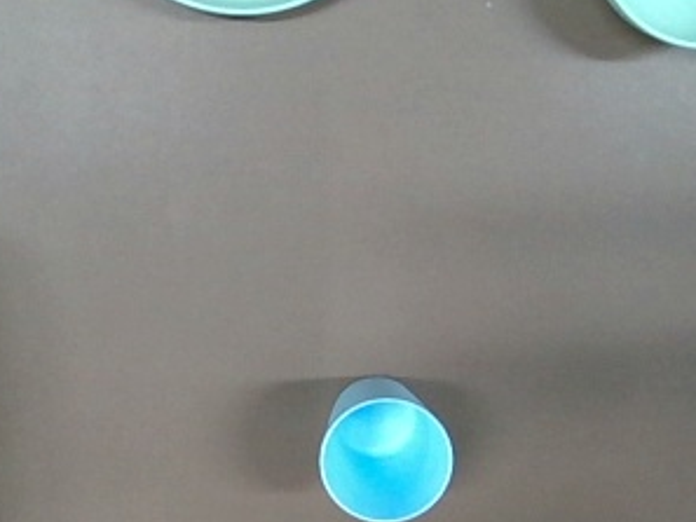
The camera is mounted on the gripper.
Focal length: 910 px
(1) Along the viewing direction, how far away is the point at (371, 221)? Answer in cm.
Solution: 58.4 cm
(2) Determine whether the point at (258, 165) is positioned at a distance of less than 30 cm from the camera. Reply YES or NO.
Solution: NO
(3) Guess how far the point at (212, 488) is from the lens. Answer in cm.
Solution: 60.2 cm
